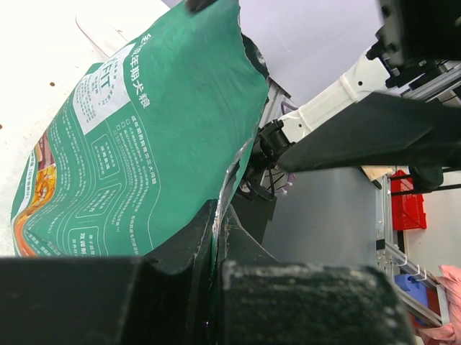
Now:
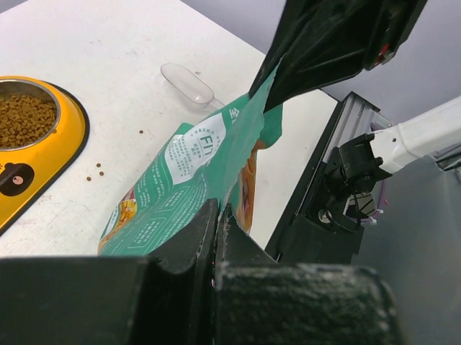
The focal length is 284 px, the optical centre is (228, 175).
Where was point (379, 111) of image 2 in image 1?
[290, 97]
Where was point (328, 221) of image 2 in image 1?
[248, 190]
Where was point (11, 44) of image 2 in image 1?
out of view
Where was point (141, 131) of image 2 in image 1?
[52, 84]
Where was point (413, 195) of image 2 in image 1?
[313, 172]
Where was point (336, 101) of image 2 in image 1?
hidden
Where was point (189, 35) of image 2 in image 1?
out of view
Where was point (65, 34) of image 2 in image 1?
out of view
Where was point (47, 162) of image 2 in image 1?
out of view
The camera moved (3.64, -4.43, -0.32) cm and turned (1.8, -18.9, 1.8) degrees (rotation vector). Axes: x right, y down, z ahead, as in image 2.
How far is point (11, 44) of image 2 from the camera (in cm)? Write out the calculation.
Match in image 1: out of view, so can't triangulate
Depth ≈ 54.5 cm
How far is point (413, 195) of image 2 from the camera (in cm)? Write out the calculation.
Match in image 1: (313, 172)
Lens distortion: small
With the camera's turn undone = (313, 172) rotated by (-1.8, 18.9, -1.8) degrees = (431, 176)
Parallax in y = 176 − 195 = -19 px
Pixels from centre = 176 − 175 = 1 px
Depth = (focal length × move down − pixels from centre × move ahead) ÷ parallax = (284 × (-4.43) − 1 × (-0.32)) ÷ (-19) = (-1258.12 − (-0.32)) ÷ (-19) = -1257.8 ÷ (-19) = 66.2 cm
